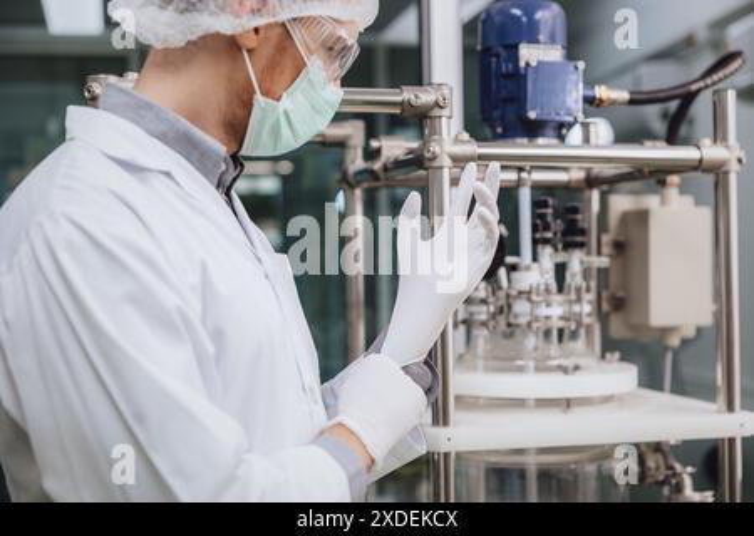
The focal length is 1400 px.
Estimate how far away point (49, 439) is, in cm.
122.7
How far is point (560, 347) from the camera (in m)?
1.84
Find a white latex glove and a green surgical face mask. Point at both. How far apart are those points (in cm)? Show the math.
White latex glove: at (441, 265), depth ≈ 144.5 cm
Green surgical face mask: at (290, 113), depth ≈ 142.3 cm
Offset in the image plane ≈ 21.9 cm
Depth offset = 144.5 − 142.3 = 2.2 cm
Straight-line distance = √(offset in the image plane² + depth offset²) = √(21.9² + 2.2²) = 22.0 cm
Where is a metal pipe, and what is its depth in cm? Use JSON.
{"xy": [728, 293], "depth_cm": 173.9}
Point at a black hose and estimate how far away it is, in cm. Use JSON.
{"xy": [694, 84], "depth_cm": 197.1}
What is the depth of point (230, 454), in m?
1.22
